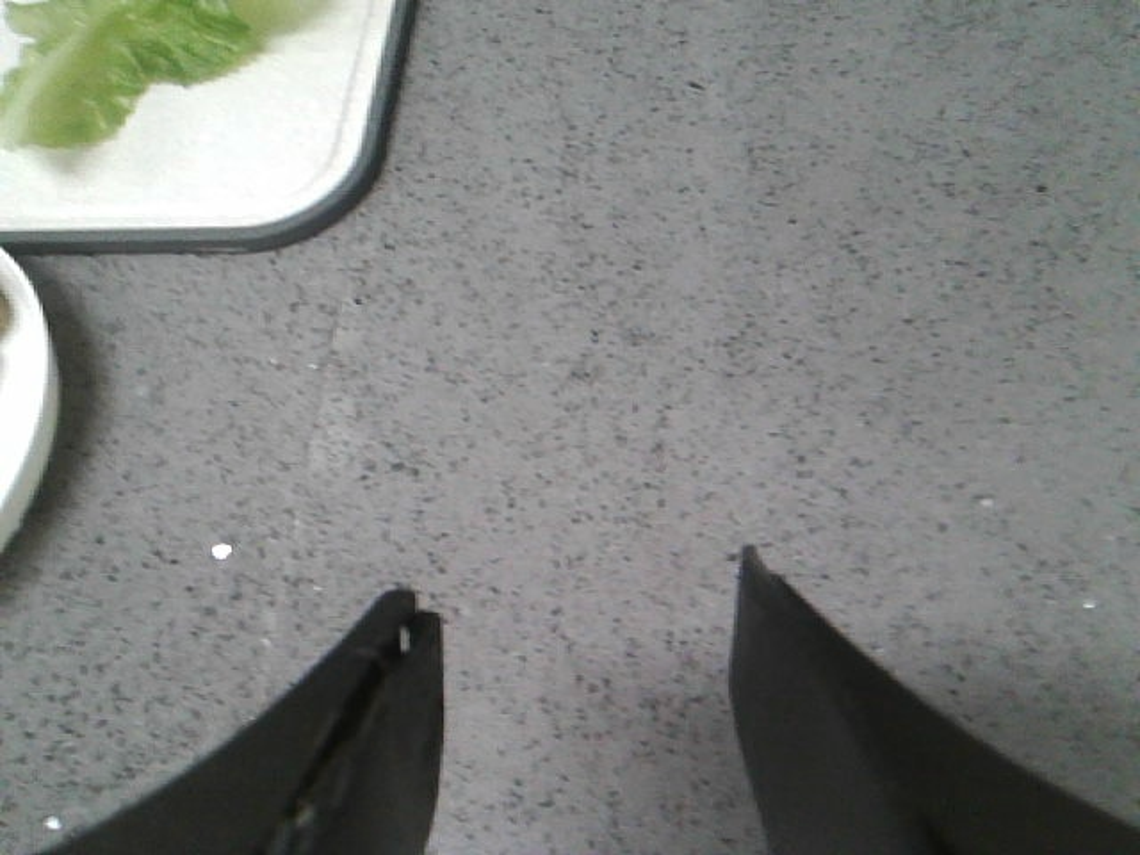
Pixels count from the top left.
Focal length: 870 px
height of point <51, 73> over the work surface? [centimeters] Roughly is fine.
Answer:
It's 3 cm up.
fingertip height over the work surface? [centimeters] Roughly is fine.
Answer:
The drop is 12 cm.
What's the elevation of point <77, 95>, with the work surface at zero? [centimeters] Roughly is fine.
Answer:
Its height is 2 cm.
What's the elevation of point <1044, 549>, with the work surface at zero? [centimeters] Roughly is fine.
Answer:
It's 0 cm up.
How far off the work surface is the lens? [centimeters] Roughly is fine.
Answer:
The camera is at 24 cm.
